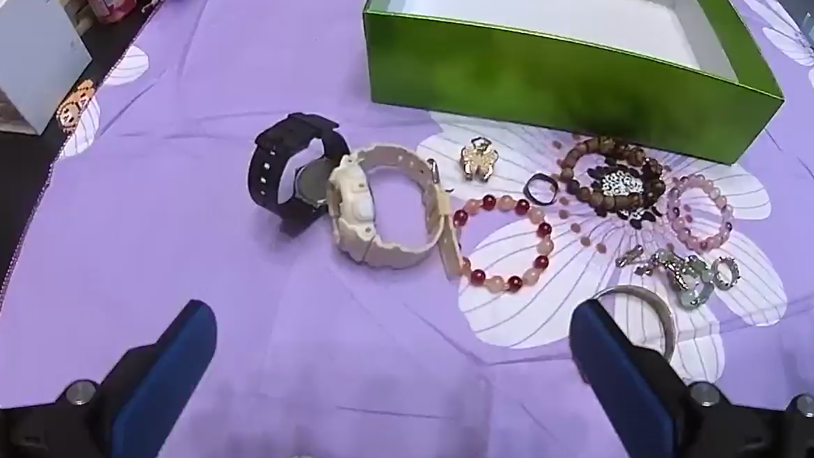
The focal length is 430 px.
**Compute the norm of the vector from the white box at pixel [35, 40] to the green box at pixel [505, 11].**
15.9 in

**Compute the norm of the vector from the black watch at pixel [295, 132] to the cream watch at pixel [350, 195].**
1.5 in

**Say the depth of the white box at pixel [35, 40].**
10.0 in

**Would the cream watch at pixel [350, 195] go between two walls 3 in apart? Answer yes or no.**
Yes

